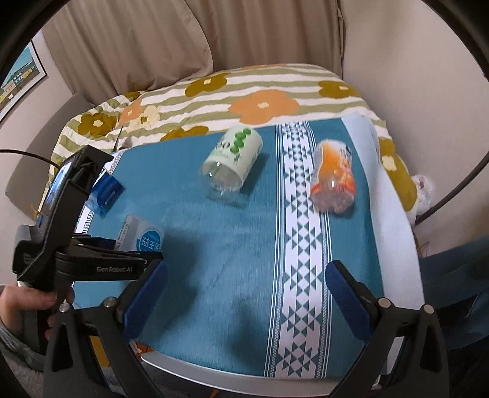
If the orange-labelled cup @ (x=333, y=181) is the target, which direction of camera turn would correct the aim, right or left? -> right
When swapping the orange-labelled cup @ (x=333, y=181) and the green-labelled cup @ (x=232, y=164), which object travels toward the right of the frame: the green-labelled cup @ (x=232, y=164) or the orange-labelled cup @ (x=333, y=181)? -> the green-labelled cup
